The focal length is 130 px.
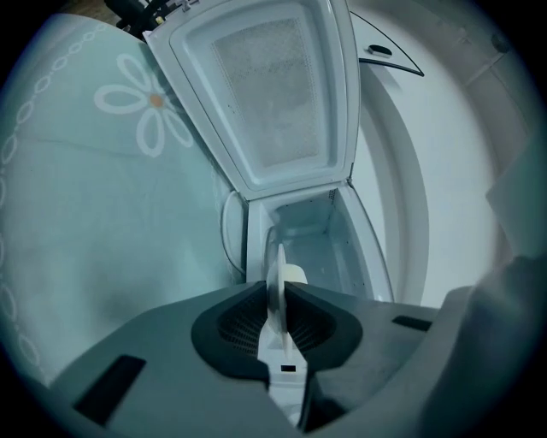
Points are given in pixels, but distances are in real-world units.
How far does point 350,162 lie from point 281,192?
156 millimetres

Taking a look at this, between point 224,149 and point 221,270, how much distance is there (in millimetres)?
198

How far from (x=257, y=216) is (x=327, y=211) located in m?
0.202

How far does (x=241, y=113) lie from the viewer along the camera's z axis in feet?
0.511

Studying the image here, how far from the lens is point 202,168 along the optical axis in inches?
7.18

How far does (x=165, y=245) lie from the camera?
0.106 m

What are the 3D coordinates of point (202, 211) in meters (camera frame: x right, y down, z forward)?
(-0.102, -0.010, 0.172)

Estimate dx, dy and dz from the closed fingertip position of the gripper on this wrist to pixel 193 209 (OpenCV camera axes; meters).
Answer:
(-0.114, -0.066, 0.045)

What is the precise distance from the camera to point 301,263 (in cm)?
46.7

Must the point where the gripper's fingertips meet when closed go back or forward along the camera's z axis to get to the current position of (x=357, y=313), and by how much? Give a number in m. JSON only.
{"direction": "back", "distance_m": 0.063}

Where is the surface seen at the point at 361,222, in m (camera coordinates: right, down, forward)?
(0.163, 0.007, 0.215)

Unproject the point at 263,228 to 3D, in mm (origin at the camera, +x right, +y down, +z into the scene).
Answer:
(-22, 21, 278)

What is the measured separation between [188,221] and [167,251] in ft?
0.155

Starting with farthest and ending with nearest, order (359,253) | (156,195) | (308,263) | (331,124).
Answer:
1. (308,263)
2. (359,253)
3. (331,124)
4. (156,195)

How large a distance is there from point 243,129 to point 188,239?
0.179m

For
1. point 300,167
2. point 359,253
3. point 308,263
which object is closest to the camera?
point 359,253

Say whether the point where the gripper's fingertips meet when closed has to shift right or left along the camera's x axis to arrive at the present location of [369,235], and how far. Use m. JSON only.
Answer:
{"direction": "right", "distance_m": 0.163}

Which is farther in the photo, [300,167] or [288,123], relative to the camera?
[300,167]

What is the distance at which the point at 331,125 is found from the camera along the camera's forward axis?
0.557ft

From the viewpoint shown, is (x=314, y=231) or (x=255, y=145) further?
(x=314, y=231)

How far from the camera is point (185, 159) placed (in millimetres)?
148

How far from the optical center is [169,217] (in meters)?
0.118

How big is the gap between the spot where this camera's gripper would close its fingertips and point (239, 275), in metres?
0.148

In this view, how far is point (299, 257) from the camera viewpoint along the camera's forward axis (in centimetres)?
47.8

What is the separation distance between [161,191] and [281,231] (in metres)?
0.391

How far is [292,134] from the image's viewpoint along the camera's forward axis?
187mm

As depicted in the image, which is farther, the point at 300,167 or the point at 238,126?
the point at 300,167
